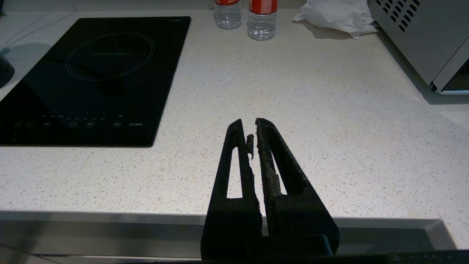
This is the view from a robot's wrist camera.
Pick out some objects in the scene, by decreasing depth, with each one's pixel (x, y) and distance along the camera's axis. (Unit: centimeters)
1. white plastic bag: [354, 17], 52.3 cm
2. clear plastic bottle: [261, 23], 51.1 cm
3. black induction cooktop: [106, 81], 44.9 cm
4. silver microwave oven: [432, 35], 38.5 cm

